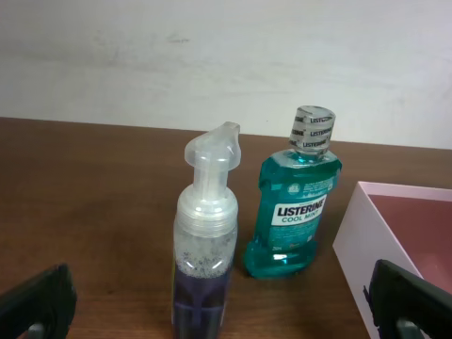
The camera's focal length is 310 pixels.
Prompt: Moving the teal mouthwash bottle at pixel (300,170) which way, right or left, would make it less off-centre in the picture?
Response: Left

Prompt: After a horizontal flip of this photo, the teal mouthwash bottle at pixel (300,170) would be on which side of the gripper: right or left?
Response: Left

